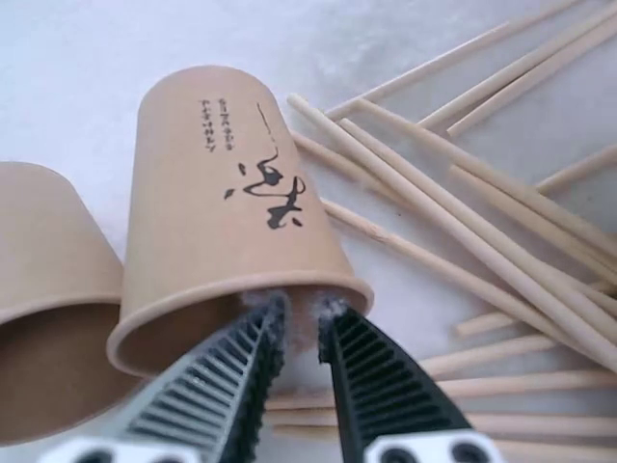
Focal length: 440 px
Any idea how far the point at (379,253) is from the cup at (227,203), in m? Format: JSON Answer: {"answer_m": 0.06}
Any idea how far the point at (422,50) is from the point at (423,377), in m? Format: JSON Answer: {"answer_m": 0.11}
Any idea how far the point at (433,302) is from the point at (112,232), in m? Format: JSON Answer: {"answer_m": 0.13}
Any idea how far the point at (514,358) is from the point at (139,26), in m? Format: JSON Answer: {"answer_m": 0.20}
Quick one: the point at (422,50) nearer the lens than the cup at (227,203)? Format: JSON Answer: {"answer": false}
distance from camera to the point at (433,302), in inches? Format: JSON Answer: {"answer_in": 5}
